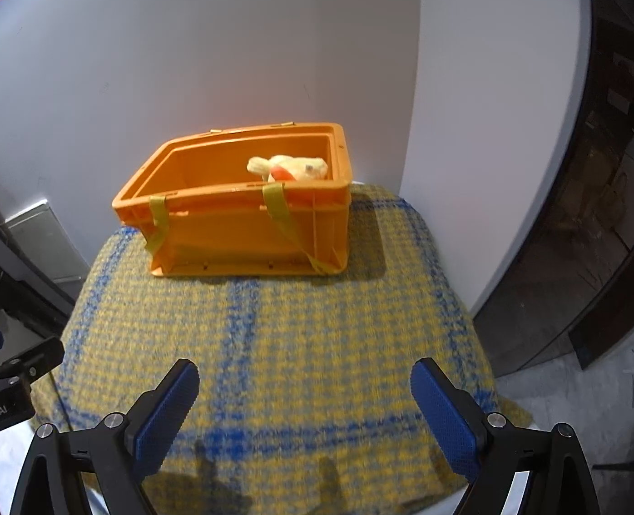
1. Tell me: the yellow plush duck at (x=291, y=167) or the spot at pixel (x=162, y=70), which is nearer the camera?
yellow plush duck at (x=291, y=167)
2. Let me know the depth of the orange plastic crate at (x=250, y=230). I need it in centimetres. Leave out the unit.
31.7
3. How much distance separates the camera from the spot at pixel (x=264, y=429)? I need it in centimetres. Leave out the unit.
22.1
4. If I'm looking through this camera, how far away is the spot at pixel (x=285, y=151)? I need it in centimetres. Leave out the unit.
42.2
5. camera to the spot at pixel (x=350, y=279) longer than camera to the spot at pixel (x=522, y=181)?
yes
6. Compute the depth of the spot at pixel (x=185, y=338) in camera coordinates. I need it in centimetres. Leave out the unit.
29.7
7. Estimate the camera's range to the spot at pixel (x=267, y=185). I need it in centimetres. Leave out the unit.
27.0
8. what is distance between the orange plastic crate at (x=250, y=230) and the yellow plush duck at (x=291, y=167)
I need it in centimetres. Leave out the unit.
8.6
